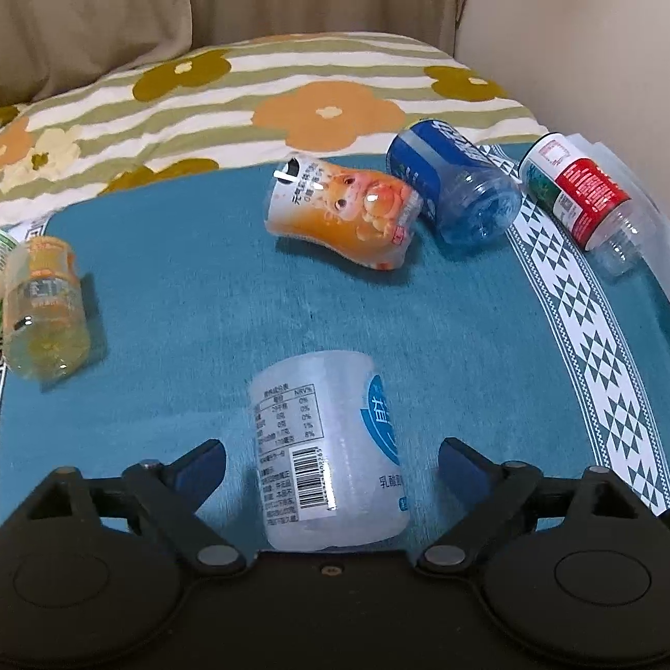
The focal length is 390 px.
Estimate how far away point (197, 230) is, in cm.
25.9
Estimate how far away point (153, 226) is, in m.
0.262
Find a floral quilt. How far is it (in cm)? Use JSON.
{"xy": [237, 103], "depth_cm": 65.1}
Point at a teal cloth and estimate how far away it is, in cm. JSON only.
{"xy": [196, 320], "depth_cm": 22.6}
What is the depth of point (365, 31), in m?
0.976
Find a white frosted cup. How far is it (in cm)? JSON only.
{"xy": [327, 454], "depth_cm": 13.1}
